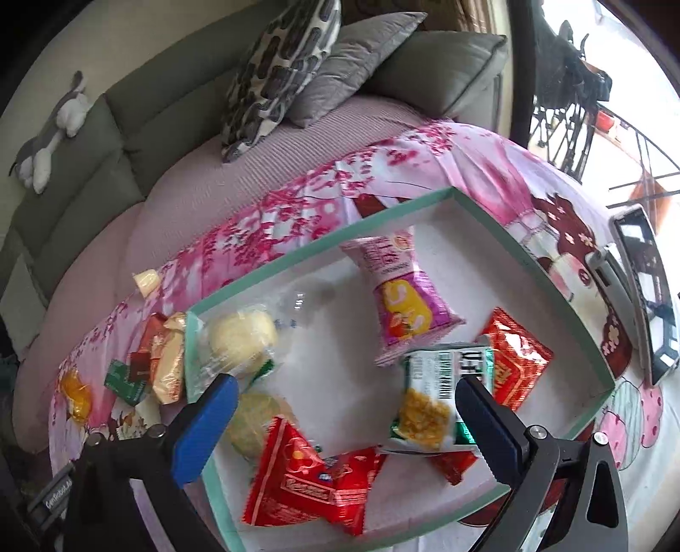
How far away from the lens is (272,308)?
226mm

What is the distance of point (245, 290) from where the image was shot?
0.233 metres

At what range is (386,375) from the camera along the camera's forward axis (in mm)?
179

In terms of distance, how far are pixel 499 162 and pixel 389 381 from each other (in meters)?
0.308

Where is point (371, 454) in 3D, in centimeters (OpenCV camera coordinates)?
(1.7, 9.7, 14.2)

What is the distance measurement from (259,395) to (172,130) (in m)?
0.892

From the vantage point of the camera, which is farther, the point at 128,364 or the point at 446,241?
the point at 128,364

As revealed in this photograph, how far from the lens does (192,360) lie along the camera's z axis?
19.9cm

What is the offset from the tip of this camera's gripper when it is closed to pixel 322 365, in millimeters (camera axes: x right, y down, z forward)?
(-18, 14, 66)

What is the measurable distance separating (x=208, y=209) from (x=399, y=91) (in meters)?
0.447

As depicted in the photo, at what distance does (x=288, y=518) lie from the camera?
10.2 cm

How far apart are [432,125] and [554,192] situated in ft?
0.786

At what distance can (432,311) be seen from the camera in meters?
0.162

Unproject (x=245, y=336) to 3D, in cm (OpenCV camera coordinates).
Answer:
(-7.1, 2.7, 17.7)

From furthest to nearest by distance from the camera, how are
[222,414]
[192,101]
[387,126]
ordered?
[192,101] > [387,126] > [222,414]

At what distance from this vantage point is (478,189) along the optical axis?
0.253 metres

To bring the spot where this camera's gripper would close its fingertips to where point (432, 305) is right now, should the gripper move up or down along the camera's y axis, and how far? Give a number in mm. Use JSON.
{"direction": "up", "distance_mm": 33}

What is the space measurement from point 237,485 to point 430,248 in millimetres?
263

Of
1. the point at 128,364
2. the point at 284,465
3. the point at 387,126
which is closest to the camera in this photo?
the point at 284,465

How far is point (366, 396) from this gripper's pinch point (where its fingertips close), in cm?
5.7

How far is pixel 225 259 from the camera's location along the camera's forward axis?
11.56 inches

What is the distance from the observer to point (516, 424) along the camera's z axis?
2.53 inches

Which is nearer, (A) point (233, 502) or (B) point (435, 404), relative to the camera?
(B) point (435, 404)

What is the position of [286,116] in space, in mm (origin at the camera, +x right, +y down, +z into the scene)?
(-118, -368, 424)

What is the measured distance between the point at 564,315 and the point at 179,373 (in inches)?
12.56

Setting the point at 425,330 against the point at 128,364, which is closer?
the point at 425,330

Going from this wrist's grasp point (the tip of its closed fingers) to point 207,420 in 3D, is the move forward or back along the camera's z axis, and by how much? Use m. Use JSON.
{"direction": "back", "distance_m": 0.054}
